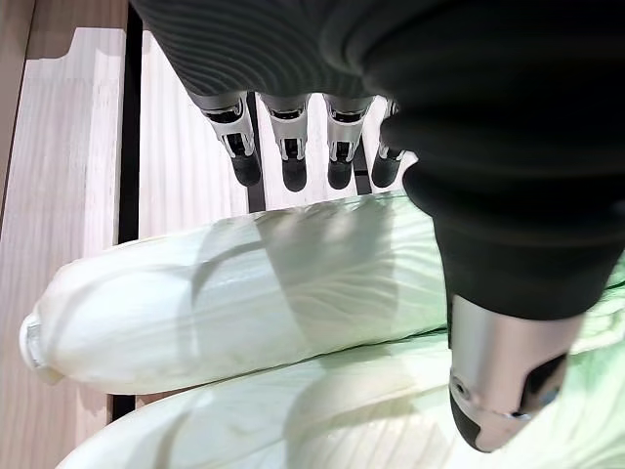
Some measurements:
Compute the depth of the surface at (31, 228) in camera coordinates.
7 in.
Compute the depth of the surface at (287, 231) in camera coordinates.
5 in.
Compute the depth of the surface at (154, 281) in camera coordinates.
5 in.
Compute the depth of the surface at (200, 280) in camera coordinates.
5 in.
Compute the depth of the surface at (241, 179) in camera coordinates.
6 in.
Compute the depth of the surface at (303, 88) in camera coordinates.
3 in.
